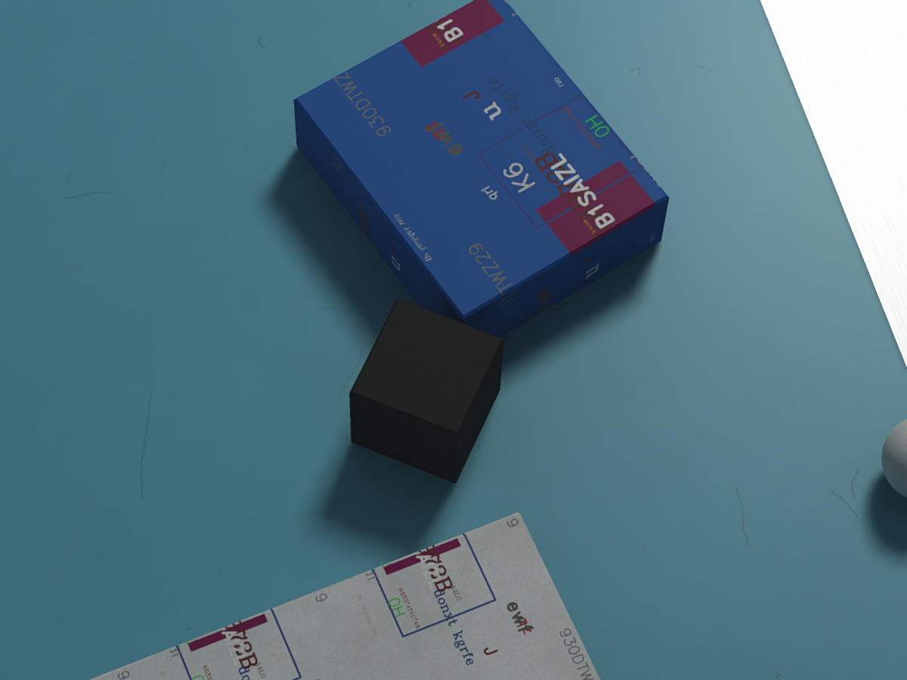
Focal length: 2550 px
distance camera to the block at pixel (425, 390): 73 centimeters.
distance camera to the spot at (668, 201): 78 centimeters.
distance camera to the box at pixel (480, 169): 78 centimeters.
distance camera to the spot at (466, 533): 74 centimeters.
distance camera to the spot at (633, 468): 76 centimeters.
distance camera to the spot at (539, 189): 77 centimeters.
